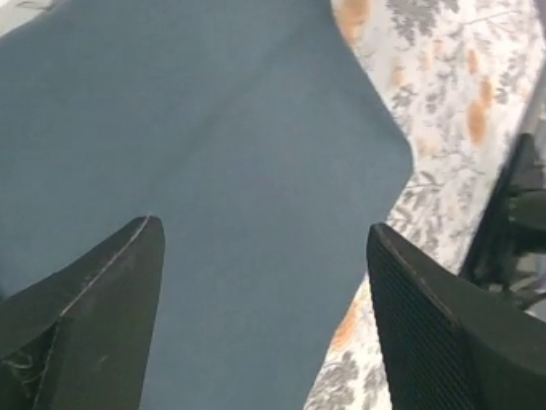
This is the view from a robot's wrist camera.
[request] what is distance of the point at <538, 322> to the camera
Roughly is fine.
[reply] Around 9 centimeters
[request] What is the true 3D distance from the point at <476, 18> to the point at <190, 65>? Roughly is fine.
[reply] Around 39 centimeters
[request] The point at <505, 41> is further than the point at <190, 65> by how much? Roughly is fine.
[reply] Around 35 centimeters
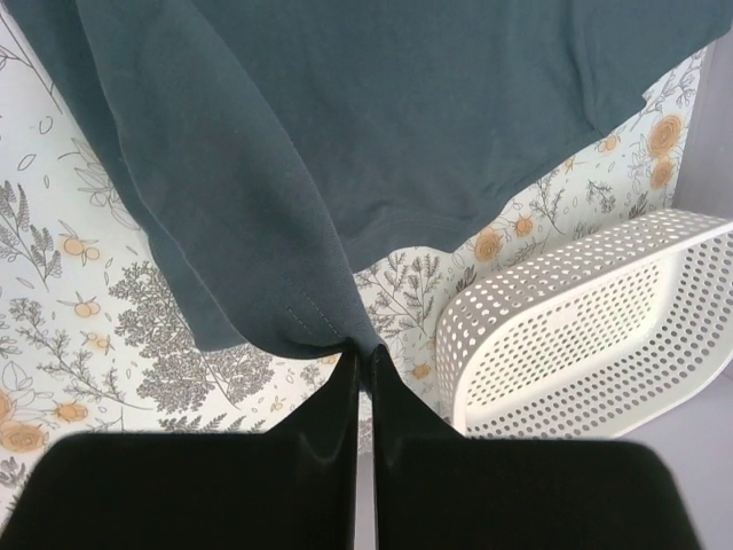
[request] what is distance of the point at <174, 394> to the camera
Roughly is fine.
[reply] Around 37 centimeters
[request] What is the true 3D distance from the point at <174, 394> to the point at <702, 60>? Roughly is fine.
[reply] Around 54 centimeters
